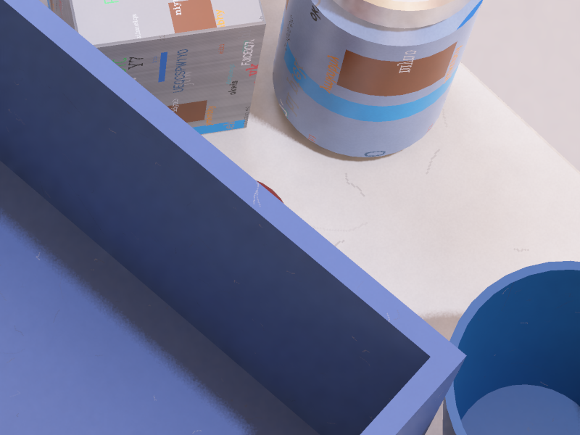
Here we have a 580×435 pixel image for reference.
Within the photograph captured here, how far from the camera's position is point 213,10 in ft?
2.15

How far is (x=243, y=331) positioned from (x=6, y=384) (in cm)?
8.3

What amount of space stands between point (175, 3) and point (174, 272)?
0.290 feet

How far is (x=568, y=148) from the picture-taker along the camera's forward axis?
153.6 cm

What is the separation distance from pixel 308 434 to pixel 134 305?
75mm

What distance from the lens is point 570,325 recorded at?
0.66 metres

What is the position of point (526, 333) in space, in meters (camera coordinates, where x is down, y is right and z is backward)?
(0.038, 0.078, -0.662)

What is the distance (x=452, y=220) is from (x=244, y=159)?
0.08m

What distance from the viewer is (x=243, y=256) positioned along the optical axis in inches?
24.06

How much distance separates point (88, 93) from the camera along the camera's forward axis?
606mm

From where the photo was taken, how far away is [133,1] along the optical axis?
2.148 feet

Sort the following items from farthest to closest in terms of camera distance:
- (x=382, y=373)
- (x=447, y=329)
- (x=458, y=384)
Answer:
(x=447, y=329) > (x=458, y=384) > (x=382, y=373)

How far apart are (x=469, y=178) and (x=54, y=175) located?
152mm

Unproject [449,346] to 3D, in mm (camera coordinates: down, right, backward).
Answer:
(37, 45, -569)

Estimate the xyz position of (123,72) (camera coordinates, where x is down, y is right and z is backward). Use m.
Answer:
(-0.043, -0.049, -0.594)

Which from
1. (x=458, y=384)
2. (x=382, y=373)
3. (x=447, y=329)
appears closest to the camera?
(x=382, y=373)

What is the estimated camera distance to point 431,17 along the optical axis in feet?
2.09

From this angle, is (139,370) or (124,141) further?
(139,370)

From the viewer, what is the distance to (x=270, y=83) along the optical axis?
28.92 inches

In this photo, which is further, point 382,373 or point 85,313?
point 85,313

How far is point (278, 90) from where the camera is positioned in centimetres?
72.1

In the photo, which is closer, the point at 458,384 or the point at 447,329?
the point at 458,384

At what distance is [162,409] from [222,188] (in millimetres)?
118
